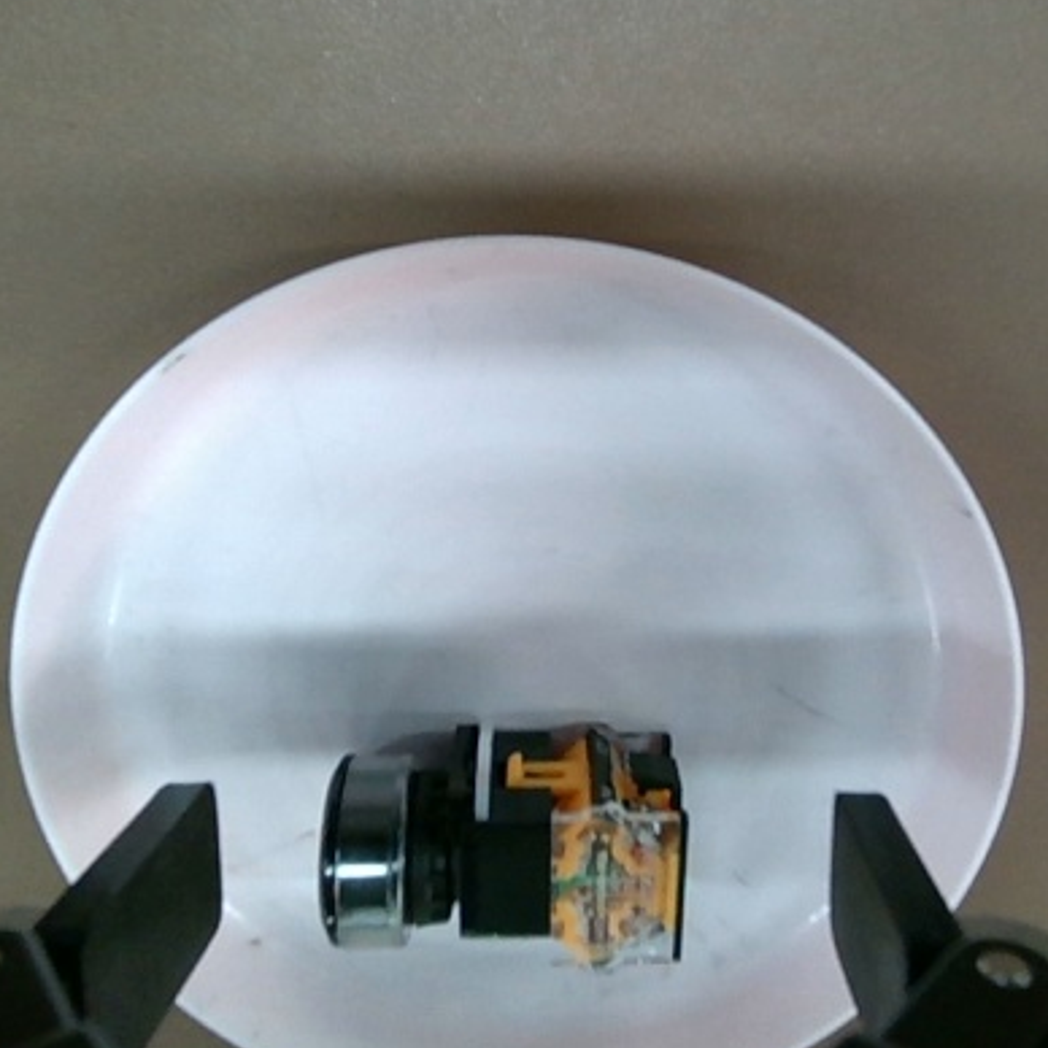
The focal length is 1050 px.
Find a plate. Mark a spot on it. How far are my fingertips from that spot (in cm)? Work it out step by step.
Where the fingertips would meet: at (534, 817), depth: about 16.4 cm
Plate: at (463, 479), depth: about 19.5 cm
Forward = object depth - fingertip depth = 19.5 - 16.4 = 3.1 cm
Right of the fingertips: about -1.5 cm
Down from the fingertips: about -5.2 cm
Total distance = sqrt(forward^2 + right^2 + down^2) = sqrt(3.1^2 + (-1.5)^2 + (-5.2)^2) = 6.2 cm
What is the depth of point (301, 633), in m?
0.204
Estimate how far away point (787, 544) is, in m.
0.200
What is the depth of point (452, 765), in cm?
19.7
